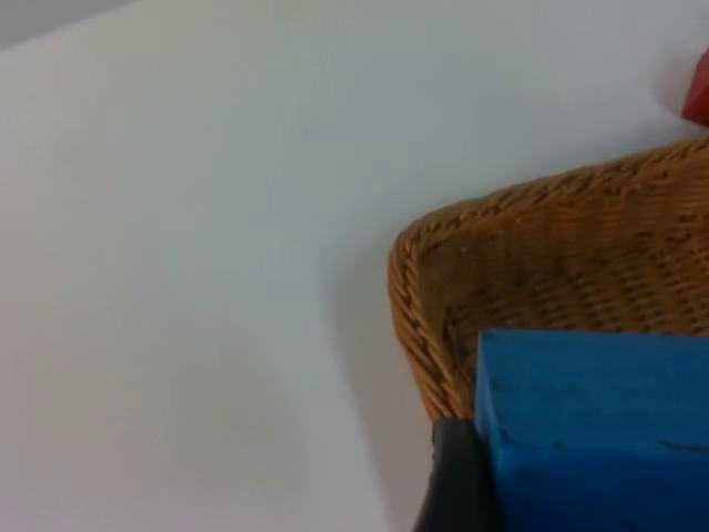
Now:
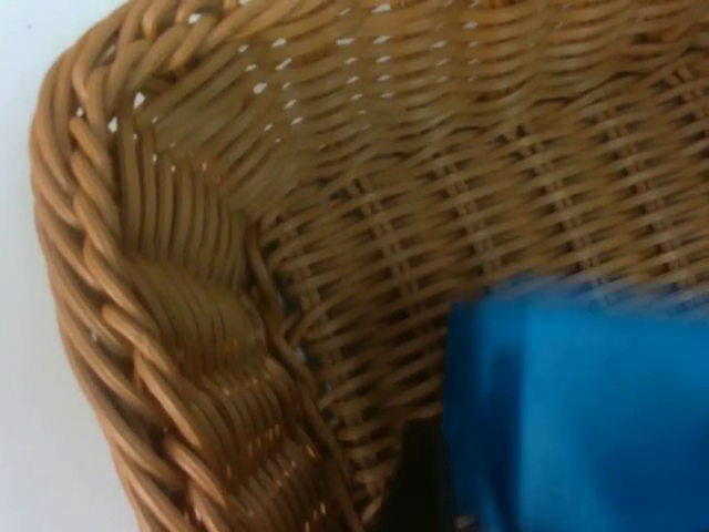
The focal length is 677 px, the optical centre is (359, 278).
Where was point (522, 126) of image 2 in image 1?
[580, 273]
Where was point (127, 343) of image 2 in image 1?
[425, 341]
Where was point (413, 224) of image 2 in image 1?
[524, 316]
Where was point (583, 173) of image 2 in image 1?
[610, 298]
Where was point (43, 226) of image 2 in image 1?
[394, 297]
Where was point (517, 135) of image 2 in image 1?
[577, 277]
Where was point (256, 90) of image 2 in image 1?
[463, 250]
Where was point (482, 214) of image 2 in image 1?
[559, 314]
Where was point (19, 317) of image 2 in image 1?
[333, 347]
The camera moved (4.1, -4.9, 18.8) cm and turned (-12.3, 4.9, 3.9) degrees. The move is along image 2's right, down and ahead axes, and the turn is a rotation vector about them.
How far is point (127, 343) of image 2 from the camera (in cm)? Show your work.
Match in image 1: (425, 341)
Lens distortion: small
Without the rotation = (425, 341) rotated by (12.3, -4.9, -3.9) degrees = (366, 192)
Shift in x = 366 - 127 = 239 px
Pixels from centre = 366 - 359 = 7 px
Depth = (focal length * move right - pixels from centre * move ahead) / shift = (677 * 4.1 - 7 * 18.8) / 239 = (2775.7 - 131.6) / 239 = 2644.1 / 239 = 11.1 cm
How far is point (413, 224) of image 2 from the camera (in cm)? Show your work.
Match in image 1: (524, 316)
Lens distortion: small
Without the rotation = (524, 316) rotated by (12.3, -4.9, -3.9) degrees = (463, 161)
Shift in y = 161 - 224 = -63 px
Pixels from centre = 161 - 278 = -117 px
Depth = (focal length * move down - pixels from centre * move ahead) / shift = (677 * (-4.9) - (-117) * 18.8) / (-63) = (-3317.3 - (-2199.6)) / (-63) = -1117.7 / (-63) = 17.7 cm
